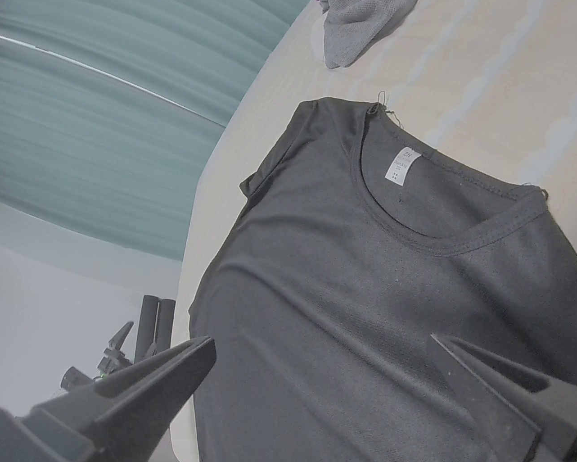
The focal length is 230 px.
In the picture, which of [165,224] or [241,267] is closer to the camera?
[241,267]

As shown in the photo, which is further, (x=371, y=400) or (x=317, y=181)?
(x=317, y=181)

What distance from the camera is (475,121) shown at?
123 millimetres

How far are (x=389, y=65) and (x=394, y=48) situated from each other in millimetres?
31

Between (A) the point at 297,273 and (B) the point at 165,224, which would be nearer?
(A) the point at 297,273

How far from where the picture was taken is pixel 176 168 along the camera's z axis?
5.709 feet

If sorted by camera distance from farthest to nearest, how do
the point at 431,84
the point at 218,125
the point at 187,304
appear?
1. the point at 218,125
2. the point at 187,304
3. the point at 431,84

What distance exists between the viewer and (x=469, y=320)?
9.8 centimetres

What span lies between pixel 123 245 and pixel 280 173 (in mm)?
2562

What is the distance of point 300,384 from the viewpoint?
0.631 ft

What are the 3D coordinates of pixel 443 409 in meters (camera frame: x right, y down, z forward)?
(0.082, 0.100, 0.092)

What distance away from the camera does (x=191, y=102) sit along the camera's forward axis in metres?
1.382

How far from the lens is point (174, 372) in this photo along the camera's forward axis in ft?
0.225

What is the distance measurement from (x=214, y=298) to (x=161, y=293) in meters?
2.164

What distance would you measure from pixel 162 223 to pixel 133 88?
1242mm

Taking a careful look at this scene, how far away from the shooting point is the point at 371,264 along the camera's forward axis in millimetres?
170

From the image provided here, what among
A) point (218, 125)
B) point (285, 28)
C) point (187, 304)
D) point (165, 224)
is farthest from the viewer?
point (165, 224)

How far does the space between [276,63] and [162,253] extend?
2.310 m

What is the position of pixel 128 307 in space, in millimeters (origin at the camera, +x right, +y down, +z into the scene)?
(-1560, 734, 1993)

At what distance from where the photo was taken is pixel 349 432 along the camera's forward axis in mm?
135

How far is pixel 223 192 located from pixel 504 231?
68.3cm

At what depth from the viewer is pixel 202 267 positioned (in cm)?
64.8

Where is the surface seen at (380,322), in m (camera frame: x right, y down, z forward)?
(0.063, 0.064, 0.148)
